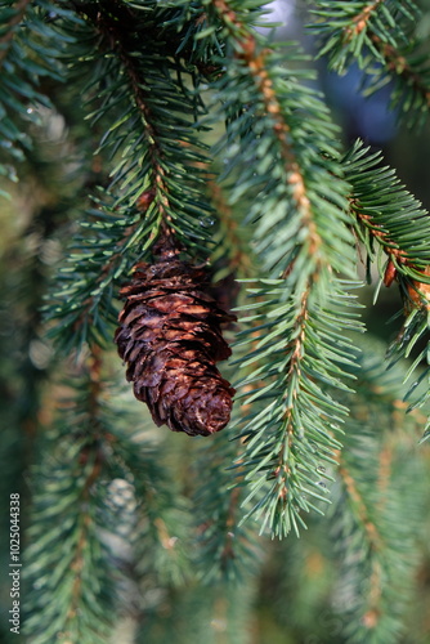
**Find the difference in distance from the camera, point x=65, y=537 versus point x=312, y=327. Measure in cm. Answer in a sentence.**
It's 9.1 cm deeper.

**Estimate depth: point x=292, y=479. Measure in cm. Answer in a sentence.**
The depth is 23.7 cm.

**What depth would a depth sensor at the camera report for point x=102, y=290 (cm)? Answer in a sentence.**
I'd estimate 26.6 cm.

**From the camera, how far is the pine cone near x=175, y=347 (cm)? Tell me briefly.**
Close to 25.2 cm.

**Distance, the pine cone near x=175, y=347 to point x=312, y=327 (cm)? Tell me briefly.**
Approximately 4.1 cm.

